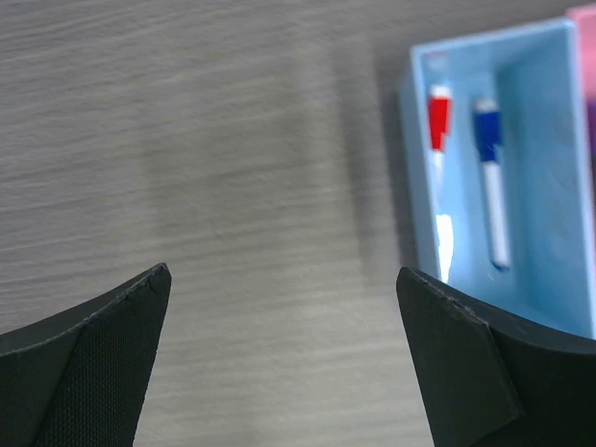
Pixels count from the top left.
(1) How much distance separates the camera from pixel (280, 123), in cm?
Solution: Approx. 26.4cm
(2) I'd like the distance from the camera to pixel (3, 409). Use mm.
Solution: Approx. 62mm
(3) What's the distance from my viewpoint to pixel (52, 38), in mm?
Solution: Approx. 269mm
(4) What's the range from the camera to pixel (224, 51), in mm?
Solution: Approx. 262mm
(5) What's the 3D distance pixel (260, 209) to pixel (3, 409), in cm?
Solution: Approx. 21.3cm
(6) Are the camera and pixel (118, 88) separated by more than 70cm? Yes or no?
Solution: No
